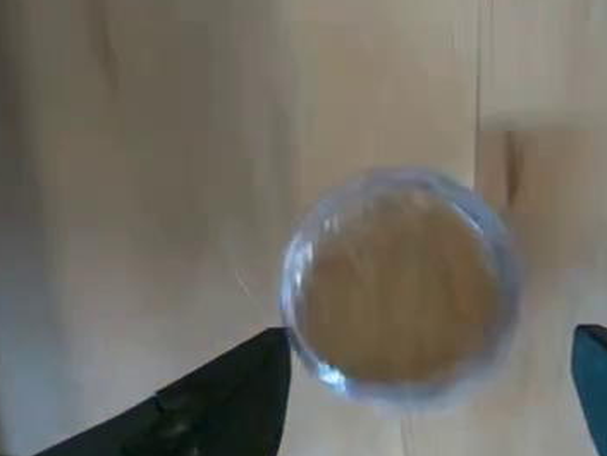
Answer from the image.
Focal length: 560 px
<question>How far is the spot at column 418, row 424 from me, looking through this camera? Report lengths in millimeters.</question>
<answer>The depth is 154mm.</answer>
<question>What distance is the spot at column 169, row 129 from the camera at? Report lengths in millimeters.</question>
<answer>I'd say 148mm.</answer>
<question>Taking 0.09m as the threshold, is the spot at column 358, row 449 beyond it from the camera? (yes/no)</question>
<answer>yes</answer>
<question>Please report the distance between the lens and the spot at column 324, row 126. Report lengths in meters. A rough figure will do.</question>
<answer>0.14m or so.</answer>
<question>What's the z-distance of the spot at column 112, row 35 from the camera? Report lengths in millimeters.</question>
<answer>Somewhere near 145mm.</answer>
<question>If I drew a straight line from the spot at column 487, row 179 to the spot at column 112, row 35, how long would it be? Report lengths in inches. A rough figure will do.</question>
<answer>I'd say 4in.</answer>
